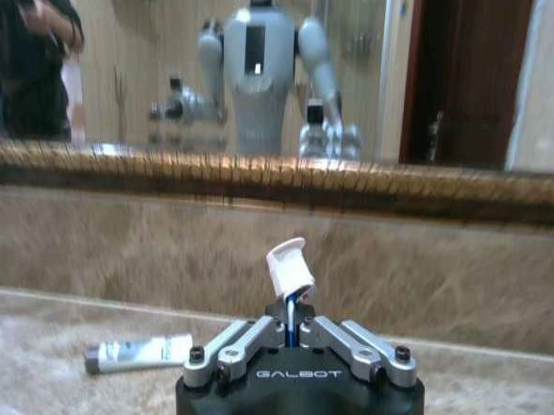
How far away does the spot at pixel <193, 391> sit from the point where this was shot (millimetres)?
114 millimeters.
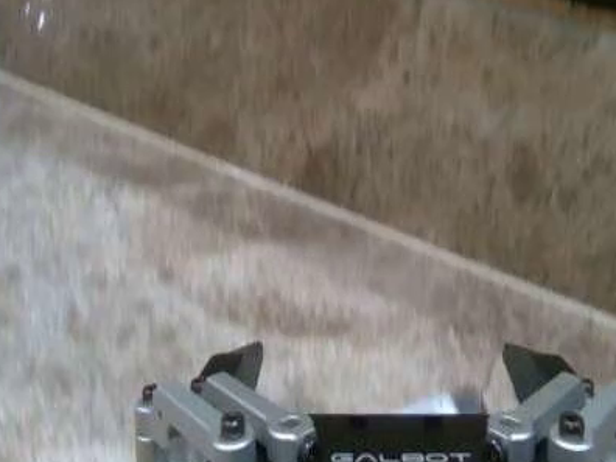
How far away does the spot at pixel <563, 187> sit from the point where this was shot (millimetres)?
271 millimeters.
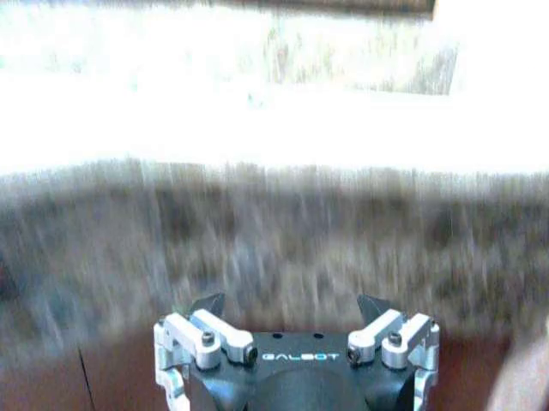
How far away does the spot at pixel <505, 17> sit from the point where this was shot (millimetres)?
465 millimeters.
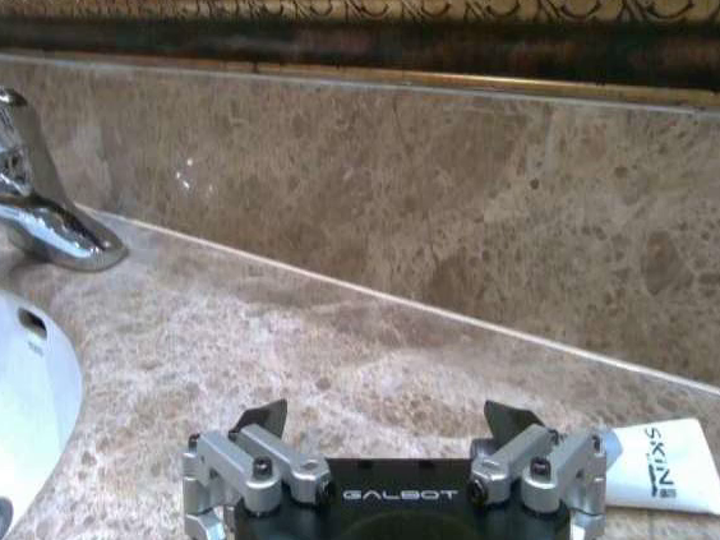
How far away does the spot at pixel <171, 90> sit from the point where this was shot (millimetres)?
375 millimeters.
